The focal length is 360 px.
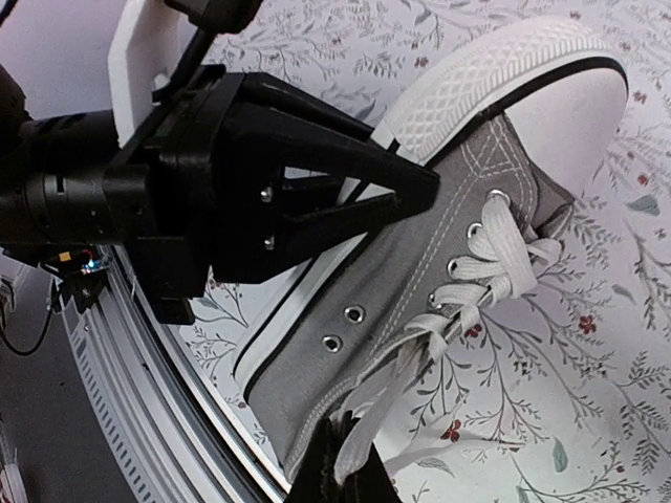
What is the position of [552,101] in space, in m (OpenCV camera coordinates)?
(0.067, -0.047, 0.092)

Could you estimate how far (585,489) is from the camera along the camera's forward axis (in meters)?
0.164

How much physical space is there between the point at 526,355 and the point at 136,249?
9.36 inches

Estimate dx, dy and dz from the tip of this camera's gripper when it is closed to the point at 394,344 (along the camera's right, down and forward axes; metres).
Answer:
(0.021, -0.016, 0.039)

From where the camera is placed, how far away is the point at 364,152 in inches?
4.57

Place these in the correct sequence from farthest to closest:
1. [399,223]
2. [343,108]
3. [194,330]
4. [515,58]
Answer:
1. [343,108]
2. [194,330]
3. [399,223]
4. [515,58]

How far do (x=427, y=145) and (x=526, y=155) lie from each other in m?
0.036

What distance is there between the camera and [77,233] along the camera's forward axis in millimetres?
110

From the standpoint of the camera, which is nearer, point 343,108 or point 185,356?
point 185,356

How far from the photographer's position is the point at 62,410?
354 mm

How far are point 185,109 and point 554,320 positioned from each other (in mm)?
251

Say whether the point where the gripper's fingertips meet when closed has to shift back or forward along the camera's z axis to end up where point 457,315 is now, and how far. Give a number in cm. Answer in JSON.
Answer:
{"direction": "forward", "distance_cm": 3.5}

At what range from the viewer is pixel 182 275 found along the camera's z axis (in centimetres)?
9.9

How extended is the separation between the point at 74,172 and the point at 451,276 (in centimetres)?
14.6

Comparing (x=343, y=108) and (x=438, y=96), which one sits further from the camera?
(x=343, y=108)

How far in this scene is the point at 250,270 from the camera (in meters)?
0.133

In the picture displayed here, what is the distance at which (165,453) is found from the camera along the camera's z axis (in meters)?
0.283

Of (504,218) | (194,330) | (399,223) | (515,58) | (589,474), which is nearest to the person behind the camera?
(515,58)

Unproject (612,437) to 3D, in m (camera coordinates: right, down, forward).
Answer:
(0.190, 0.129, 0.171)

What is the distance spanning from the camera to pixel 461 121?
11.0cm

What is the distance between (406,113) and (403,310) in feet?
0.253

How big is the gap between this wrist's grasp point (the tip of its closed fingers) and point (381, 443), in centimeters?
16.5

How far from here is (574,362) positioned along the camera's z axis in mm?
202

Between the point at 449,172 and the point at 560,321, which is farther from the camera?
the point at 560,321

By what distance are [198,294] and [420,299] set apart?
0.279ft

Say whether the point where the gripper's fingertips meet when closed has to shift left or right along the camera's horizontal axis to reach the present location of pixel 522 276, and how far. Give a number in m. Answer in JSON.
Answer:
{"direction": "right", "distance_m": 0.067}

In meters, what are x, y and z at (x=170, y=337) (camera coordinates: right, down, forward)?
(-0.173, 0.092, 0.336)
